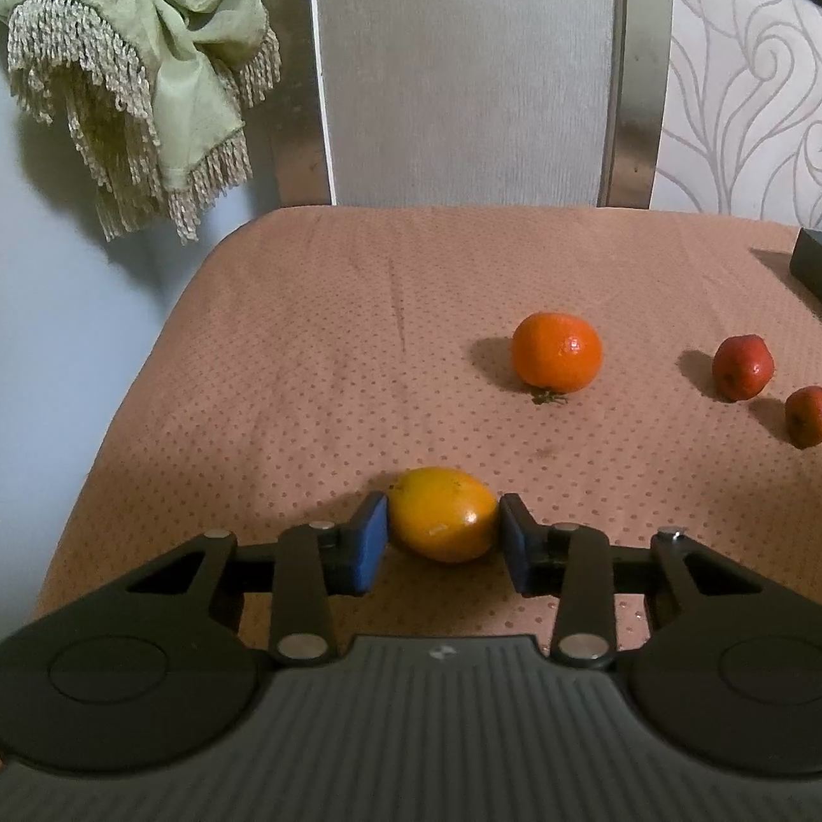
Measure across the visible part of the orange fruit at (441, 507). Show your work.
True size: about 2.9 cm
Opposite edges: (440, 560), (443, 467)
Apparent size = sqrt((443 - 440)^2 + (560 - 467)^2) = 93 px
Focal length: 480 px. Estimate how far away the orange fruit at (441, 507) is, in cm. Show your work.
Depth = focal length * true size / apparent size = 480 * 2.9 / 93 = 15.0 cm
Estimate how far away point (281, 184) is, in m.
0.412
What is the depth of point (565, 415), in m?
0.213
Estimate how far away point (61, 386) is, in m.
0.333
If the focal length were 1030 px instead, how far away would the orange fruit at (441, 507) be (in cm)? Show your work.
Depth = focal length * true size / apparent size = 1030 * 2.9 / 93 = 32.1 cm
